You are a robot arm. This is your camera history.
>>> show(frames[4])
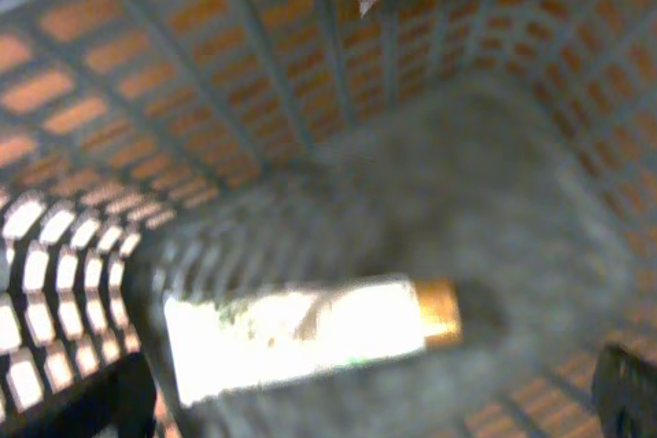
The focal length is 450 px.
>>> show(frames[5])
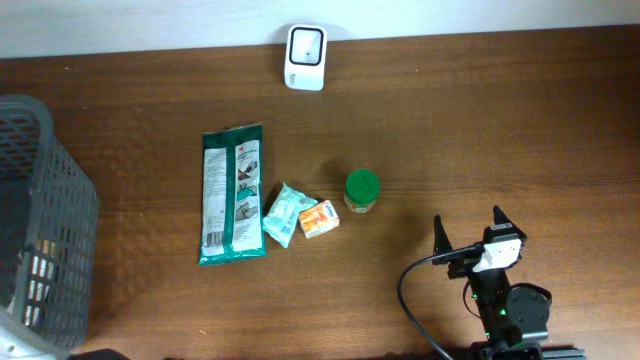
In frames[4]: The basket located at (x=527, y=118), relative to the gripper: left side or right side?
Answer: right
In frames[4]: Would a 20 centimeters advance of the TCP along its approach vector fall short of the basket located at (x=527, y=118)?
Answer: yes
